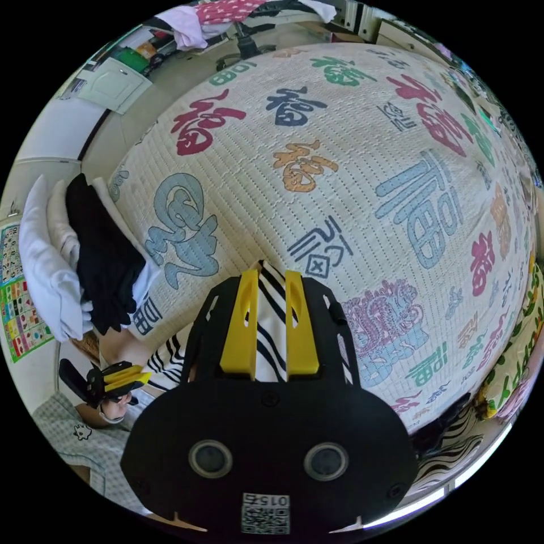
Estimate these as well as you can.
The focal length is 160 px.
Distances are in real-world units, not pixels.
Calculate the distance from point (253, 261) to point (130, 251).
~151 mm
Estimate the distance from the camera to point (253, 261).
About 123 mm.
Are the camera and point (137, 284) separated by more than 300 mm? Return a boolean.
False
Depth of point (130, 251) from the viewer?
Maybe 142 mm.
